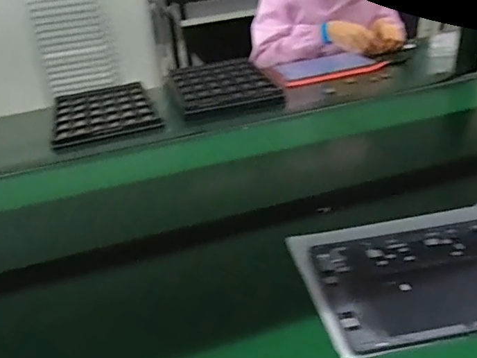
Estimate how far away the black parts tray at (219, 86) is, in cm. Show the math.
Edge pixels: (172, 99), (273, 81)
Physical size: about 24.9 cm
Size in the image = sqrt((273 - 172)^2 + (99 - 81)^2) = 103 px
Focal length: about 480 px
Depth = focal length * physical size / size in the image = 480 * 24.9 / 103 = 116.0 cm
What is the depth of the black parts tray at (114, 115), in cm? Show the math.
Edge pixels: (50, 143), (163, 120)
Physical size: about 26.8 cm
Size in the image = sqrt((163 - 50)^2 + (143 - 120)^2) = 115 px
Depth = focal length * physical size / size in the image = 480 * 26.8 / 115 = 111.9 cm
